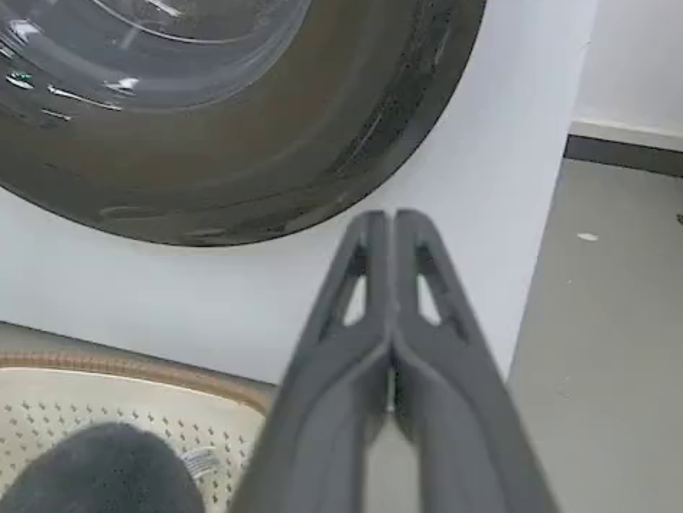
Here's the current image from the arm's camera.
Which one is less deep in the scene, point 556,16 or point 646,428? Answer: point 556,16
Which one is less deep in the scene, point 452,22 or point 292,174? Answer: point 452,22
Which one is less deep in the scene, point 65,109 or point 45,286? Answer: point 65,109
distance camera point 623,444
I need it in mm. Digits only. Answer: 684
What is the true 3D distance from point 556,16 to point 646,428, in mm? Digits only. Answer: 471
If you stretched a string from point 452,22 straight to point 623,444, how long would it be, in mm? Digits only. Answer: 493
